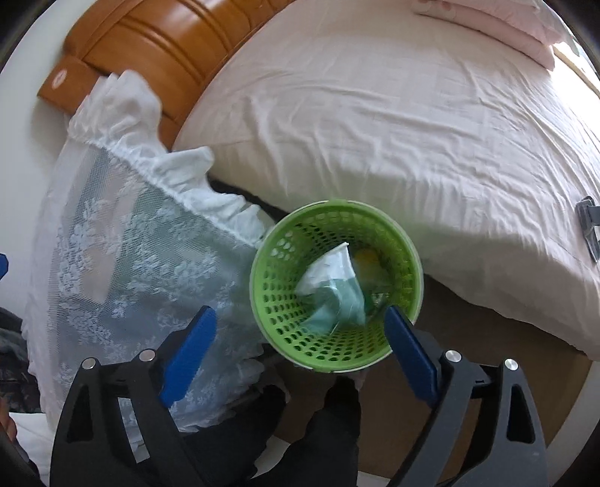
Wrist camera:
Input: What is the distance between the camera and point (409, 75) (centimeters)? A rough figure will do. Return JSON.
Output: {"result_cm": 40}
Input: Between point (305, 271) and point (409, 75), what's the distance (centimeters)? A rough figure will do. Return JSON.
Output: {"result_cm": 55}
Input: Where along the depth axis is point (415, 230), counting from the camera (centimeters)? A rough figure will do. Return JSON.
Output: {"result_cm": 36}
Input: Quick one: point (305, 271) nearer the lens than point (133, 350)? Return JSON.
Output: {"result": false}
Input: Looking at this photo, would you say point (225, 255) is nearer to the camera than point (312, 161)? Return JSON.
Output: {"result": true}
Input: what depth is point (410, 303) at
Give it in centimeters. A rough figure will do. Return JSON.
Output: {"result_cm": 31}
Input: How much distance lies between point (312, 161) and point (225, 255), point to point (centimeters)? A rough figure will do. Return JSON.
Output: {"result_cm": 24}
